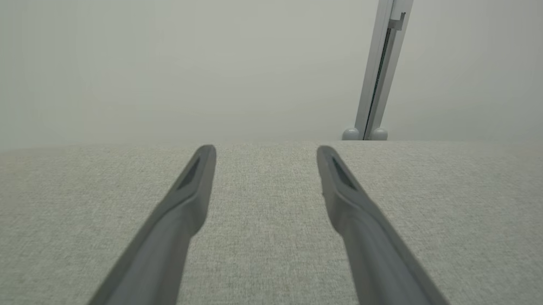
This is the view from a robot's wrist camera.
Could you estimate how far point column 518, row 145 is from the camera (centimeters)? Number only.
35.6
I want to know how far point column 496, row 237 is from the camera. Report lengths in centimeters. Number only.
19.8
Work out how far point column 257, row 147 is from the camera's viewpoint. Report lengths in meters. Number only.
0.329
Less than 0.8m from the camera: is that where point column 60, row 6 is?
Yes
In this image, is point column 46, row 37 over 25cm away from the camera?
Yes
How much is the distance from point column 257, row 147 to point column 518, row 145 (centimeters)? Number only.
36.1
